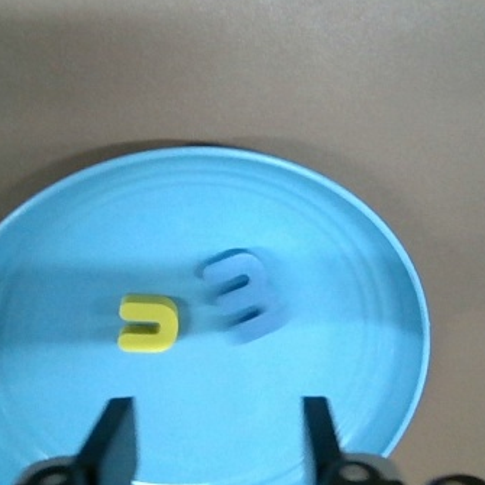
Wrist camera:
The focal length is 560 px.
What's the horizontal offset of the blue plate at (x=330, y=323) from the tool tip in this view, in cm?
right by 4.5
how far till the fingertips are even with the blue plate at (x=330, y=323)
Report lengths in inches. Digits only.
3.3
